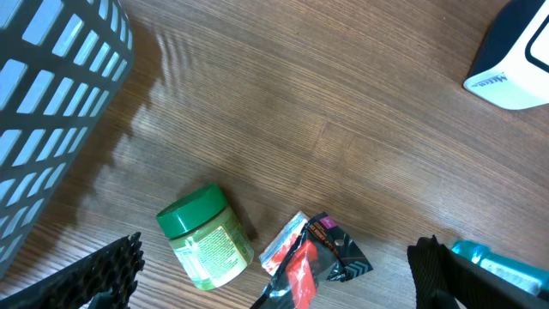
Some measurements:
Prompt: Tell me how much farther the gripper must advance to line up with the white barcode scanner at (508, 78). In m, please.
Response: 0.236 m

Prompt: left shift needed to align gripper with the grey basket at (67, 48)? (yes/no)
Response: yes

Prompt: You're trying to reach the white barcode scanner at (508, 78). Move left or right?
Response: right

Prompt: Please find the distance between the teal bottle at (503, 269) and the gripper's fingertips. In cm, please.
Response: 35.7 cm

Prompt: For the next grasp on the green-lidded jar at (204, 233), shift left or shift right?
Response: left

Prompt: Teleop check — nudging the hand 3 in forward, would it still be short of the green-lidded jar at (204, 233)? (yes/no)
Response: yes

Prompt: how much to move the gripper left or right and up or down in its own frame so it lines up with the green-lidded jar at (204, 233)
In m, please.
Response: 0.061 m left, 0.097 m down

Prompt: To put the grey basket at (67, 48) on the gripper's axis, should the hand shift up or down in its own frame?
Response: up

